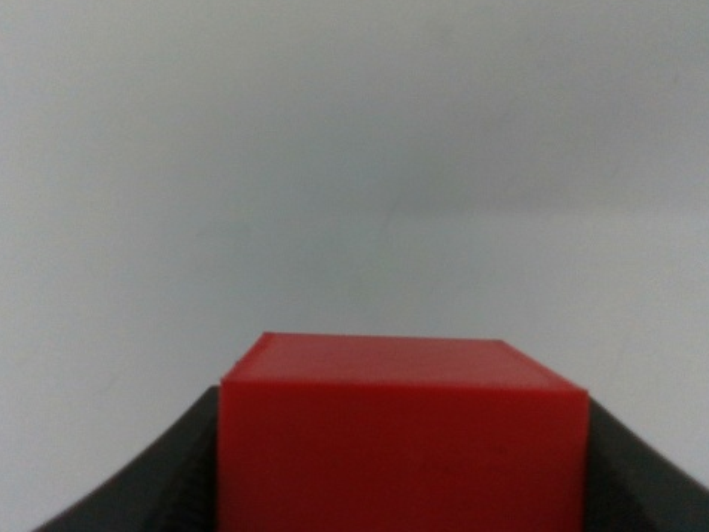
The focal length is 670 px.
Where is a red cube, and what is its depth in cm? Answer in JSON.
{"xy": [389, 434], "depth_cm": 9.9}
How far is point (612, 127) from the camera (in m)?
0.245
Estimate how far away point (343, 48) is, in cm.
24.5
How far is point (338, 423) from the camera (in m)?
0.098
